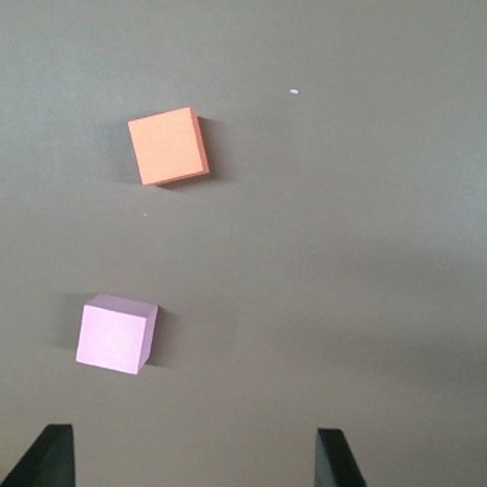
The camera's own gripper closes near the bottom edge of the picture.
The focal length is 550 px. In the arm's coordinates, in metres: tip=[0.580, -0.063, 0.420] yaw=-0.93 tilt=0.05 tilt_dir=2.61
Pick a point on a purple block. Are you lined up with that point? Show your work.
Purple block: at (118, 325)
Spot straight below the gripper: (238, 275)
Gap right in the picture ~ -0.116 m
Gap up in the picture ~ -0.041 m
Picture right, in the arm's axes = (cos(yaw), sin(yaw)) = (cos(-0.93), sin(-0.93)) = (0.598, -0.802)
Picture up, in the arm's axes = (-sin(yaw), cos(yaw)) = (0.802, 0.598)
Move = gap right * picture right + gap up * picture up = -0.116 * (0.598, -0.802) + (-0.041) * (0.802, 0.598) = (-0.102, 0.069) m
Target = tip + move = (0.580, -0.063) + (-0.102, 0.069) = (0.478, 0.006) m
Length of the move = sqrt((-0.102)**2 + 0.069**2) = 0.123 m
Lined up (within 0.02 m)? 0.123 >= 0.02, so no
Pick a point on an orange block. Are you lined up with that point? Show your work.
Orange block: at (169, 146)
Spot straight below the gripper: (238, 275)
Gap right in the picture ~ -0.059 m
Gap up in the picture ~ 0.130 m
Picture right, in the arm's axes = (cos(yaw), sin(yaw)) = (cos(-0.93), sin(-0.93)) = (0.598, -0.802)
Picture up, in the arm's axes = (-sin(yaw), cos(yaw)) = (0.802, 0.598)
Move = gap right * picture right + gap up * picture up = -0.059 * (0.598, -0.802) + 0.130 * (0.802, 0.598) = (0.069, 0.125) m
Target = tip + move = (0.580, -0.063) + (0.069, 0.125) = (0.649, 0.062) m
Length of the move = sqrt(0.069**2 + 0.125**2) = 0.143 m
Lined up (within 0.02 m)? 0.143 >= 0.02, so no
